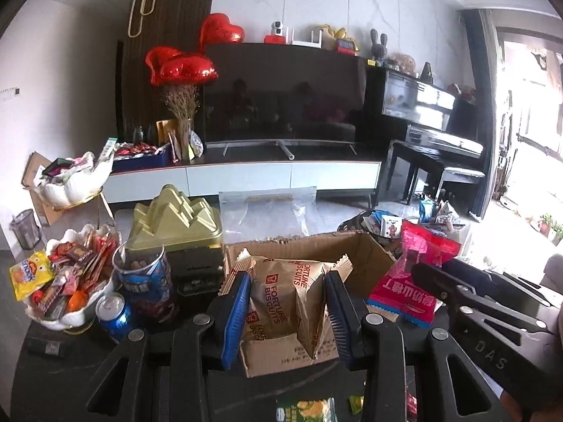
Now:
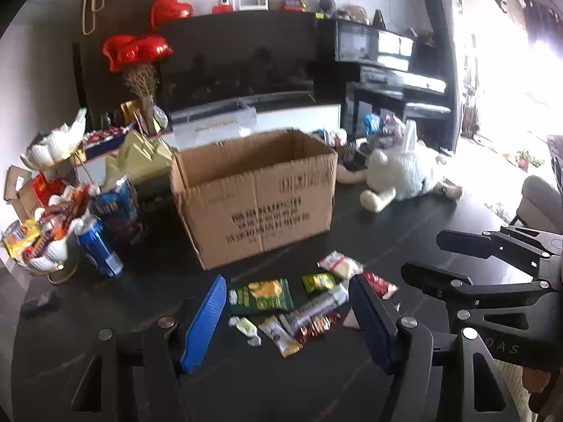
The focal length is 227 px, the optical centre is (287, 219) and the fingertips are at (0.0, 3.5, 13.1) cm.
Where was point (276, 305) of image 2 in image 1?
out of view
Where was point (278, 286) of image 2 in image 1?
[325, 406]
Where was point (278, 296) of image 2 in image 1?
[325, 415]
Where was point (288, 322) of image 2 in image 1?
out of view
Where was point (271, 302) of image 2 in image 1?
out of view
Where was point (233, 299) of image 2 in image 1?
[280, 417]
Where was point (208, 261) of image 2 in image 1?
[254, 373]
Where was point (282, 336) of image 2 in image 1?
out of view
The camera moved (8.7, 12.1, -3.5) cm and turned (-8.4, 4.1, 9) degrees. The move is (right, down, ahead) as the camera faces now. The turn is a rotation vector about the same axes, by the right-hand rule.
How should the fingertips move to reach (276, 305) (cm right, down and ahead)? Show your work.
Same point in image 1: out of view, so can't triangulate
Estimated depth: about 28.6 cm
Right of the camera: about -1.4 cm
Down from the camera: about 11.5 cm
Offset = (right, down, depth) - fingertips = (-1.4, 11.5, 28.6) - (0.0, 3.5, 13.1) = (-1.4, 8.0, 15.5) cm
If I closed now, would that point be between the fingertips? no
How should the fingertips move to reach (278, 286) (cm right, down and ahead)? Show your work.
Same point in image 1: (325, 406)
Lens distortion: too large to triangulate
Estimated depth: about 31.0 cm
Right of the camera: about -1.3 cm
Down from the camera: about 9.5 cm
Offset = (right, down, depth) - fingertips = (-1.3, 9.5, 31.0) - (0.0, 3.5, 13.1) = (-1.3, 6.0, 17.9) cm
If I closed now, would that point be between the fingertips? no
